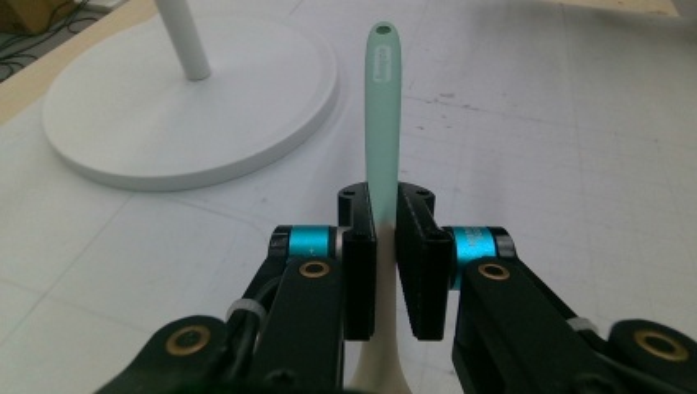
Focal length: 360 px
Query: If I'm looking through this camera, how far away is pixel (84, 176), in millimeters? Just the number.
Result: 215
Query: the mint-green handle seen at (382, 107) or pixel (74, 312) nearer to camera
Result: mint-green handle seen at (382, 107)
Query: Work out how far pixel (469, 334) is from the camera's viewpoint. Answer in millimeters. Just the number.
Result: 71
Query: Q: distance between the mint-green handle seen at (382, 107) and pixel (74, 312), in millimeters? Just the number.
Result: 166
